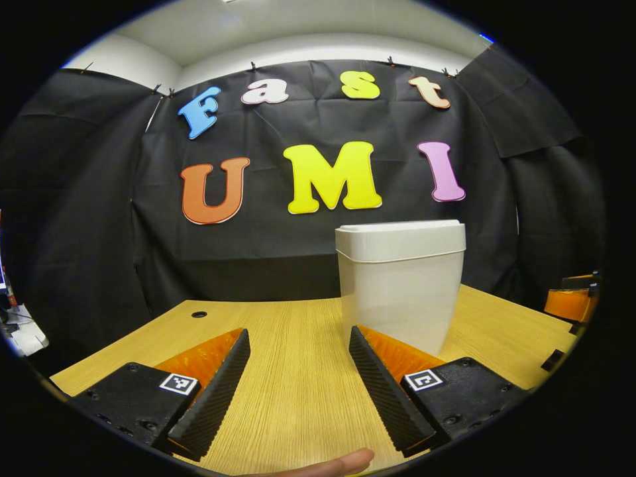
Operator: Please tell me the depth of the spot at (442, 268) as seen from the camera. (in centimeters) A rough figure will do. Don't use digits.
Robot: Twenty-five centimetres
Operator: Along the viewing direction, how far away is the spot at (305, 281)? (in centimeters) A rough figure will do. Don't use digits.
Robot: Seventy centimetres
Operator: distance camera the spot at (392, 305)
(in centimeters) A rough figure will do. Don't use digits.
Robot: Twenty-five centimetres
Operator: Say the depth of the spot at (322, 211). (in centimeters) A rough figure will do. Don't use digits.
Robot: Seventy-one centimetres
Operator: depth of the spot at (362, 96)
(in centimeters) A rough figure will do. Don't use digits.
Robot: Seventy-two centimetres
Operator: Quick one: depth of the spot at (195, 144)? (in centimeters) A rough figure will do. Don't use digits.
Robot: Sixty-eight centimetres
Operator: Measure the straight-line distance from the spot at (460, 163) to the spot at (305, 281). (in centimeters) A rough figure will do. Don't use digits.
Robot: Eighty-one centimetres
